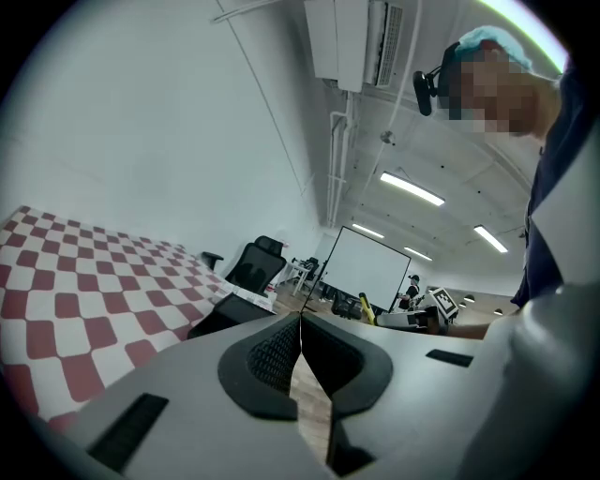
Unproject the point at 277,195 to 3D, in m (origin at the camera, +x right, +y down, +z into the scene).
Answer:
(-0.303, -0.631, 1.900)

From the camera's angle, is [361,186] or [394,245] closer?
[361,186]

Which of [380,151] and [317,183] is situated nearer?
[380,151]

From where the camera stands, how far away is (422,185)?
8.386ft

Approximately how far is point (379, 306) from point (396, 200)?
3302 mm

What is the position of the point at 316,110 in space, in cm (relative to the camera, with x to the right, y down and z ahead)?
(25.7, -201.6, 170.8)

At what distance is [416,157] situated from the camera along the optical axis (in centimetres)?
203.8

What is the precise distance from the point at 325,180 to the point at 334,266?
2.519 metres

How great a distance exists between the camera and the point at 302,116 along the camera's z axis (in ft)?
4.969

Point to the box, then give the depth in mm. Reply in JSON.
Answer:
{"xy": [217, 318], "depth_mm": 354}

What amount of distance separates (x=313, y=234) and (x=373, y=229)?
2.272 meters

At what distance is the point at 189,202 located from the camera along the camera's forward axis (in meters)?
0.822

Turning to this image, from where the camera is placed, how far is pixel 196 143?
2.206 feet

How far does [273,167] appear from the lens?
153.4cm

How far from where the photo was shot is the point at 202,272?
67.6 centimetres

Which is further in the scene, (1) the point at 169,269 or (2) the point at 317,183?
(2) the point at 317,183

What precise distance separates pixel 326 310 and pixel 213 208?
10.839 ft

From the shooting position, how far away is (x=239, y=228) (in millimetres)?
1447
